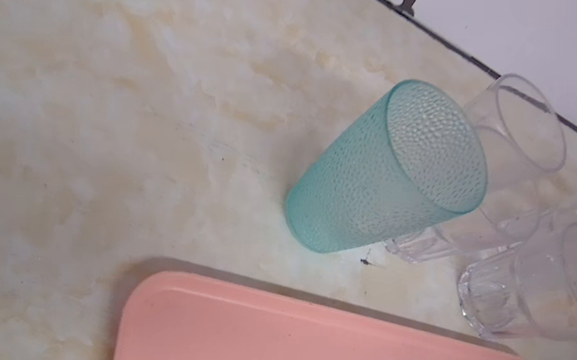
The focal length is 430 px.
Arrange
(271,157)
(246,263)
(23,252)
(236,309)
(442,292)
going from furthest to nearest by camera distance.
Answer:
(442,292)
(271,157)
(246,263)
(236,309)
(23,252)

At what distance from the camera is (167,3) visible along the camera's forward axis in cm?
35.4

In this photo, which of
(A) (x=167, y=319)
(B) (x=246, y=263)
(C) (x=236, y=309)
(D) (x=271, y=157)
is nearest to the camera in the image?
(A) (x=167, y=319)

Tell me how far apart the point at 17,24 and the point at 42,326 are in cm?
18.8

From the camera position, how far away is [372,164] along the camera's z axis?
0.259 m

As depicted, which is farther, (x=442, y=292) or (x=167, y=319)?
(x=442, y=292)

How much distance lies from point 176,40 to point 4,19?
0.405ft

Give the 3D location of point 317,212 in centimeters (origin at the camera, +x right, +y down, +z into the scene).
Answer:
(1.7, 2.2, 30.0)

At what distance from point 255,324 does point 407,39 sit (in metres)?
0.366

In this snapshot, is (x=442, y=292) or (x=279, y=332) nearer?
(x=279, y=332)

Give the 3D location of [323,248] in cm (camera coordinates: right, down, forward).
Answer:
(2.3, 4.9, 32.7)

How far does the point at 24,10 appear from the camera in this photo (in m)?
0.279

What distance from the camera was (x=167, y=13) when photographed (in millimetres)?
350

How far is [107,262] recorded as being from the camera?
244mm

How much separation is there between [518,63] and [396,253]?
1.251ft

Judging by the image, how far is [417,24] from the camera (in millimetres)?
600

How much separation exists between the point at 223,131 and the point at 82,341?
0.587ft

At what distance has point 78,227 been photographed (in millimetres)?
243

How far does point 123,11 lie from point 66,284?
7.90 inches

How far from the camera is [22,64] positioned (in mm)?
263

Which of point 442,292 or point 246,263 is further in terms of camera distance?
point 442,292

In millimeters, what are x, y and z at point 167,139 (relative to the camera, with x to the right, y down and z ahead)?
(-88, -26, 304)

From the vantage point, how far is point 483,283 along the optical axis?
39.9 centimetres
